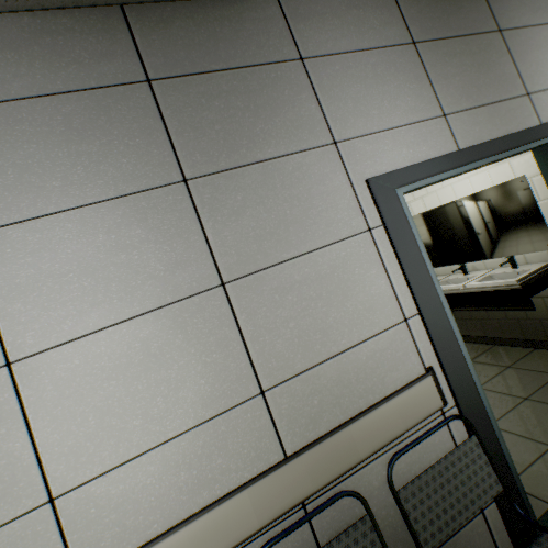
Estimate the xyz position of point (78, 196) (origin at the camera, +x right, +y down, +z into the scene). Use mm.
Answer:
(-784, -316, 1364)

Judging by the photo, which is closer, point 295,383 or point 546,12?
point 295,383

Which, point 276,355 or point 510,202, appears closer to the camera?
point 276,355

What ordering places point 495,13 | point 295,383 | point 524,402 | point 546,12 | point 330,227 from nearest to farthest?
point 295,383 → point 330,227 → point 495,13 → point 546,12 → point 524,402

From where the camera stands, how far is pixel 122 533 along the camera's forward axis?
132 cm

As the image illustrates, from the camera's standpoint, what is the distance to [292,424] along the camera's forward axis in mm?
1568

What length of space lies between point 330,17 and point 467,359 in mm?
2022

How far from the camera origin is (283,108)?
5.64 ft

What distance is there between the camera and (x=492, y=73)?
227 centimetres

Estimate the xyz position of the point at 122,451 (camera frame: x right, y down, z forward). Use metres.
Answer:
(-0.56, 0.65, 1.34)

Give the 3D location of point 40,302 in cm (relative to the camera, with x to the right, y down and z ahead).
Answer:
(-87, 10, 129)

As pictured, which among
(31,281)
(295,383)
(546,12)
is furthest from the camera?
(546,12)

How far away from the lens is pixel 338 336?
1687mm

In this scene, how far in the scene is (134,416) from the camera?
1.36 m

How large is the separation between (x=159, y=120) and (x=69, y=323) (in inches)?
36.4

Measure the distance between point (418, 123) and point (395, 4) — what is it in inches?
31.1

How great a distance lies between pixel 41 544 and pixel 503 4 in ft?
12.8

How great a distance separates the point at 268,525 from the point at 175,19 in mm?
2237

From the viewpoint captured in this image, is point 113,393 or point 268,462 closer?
point 113,393

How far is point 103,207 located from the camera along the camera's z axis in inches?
54.8

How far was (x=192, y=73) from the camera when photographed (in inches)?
62.0

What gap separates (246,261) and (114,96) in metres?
0.92

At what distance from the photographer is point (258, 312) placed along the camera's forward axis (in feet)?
5.14
